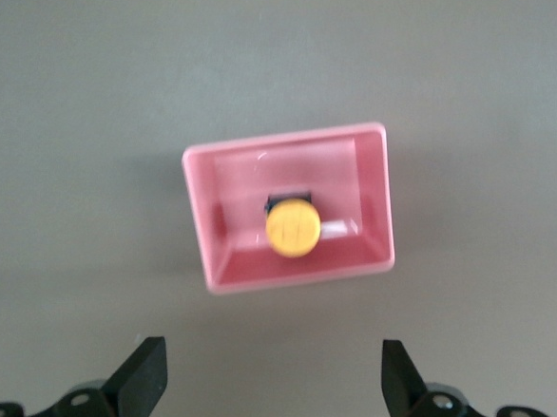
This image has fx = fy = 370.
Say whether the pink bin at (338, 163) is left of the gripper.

no

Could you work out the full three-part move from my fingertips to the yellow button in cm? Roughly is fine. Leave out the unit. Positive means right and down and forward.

(1, -4, 10)

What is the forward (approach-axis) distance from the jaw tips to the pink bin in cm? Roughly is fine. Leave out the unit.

18

